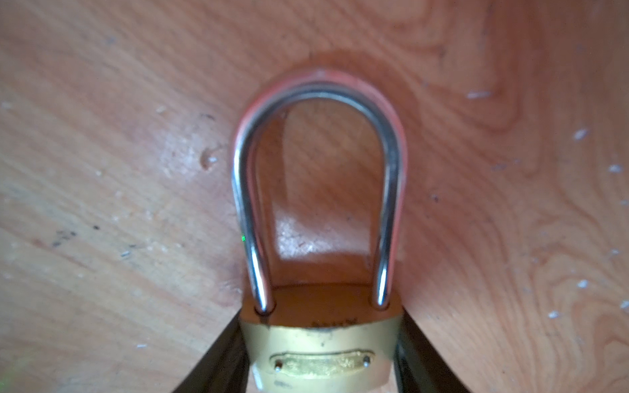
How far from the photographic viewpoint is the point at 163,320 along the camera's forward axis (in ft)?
0.330

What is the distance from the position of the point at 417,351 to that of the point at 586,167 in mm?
73

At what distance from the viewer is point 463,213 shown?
7.4cm

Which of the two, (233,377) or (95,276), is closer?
(233,377)

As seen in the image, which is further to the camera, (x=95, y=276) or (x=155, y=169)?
(x=95, y=276)

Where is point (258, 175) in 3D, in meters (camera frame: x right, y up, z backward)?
(-0.017, 0.006, -0.068)

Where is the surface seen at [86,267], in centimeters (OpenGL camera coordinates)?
(-8.5, -2.5, -8.7)

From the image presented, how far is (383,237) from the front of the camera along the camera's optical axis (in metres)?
0.074

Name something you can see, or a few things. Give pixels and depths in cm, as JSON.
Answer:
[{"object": "steel shackle", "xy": [316, 93], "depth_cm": 5.5}, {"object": "brass padlock", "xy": [319, 347], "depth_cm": 7.5}]

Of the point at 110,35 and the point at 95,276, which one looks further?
the point at 95,276

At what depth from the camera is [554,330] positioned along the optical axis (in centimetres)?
10.2

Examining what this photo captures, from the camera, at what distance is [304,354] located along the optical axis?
0.249ft

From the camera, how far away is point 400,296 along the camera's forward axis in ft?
0.302

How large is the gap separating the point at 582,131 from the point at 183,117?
0.111 m

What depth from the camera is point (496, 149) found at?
64 millimetres

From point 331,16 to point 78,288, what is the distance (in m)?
0.127

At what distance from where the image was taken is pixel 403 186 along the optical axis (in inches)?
2.60
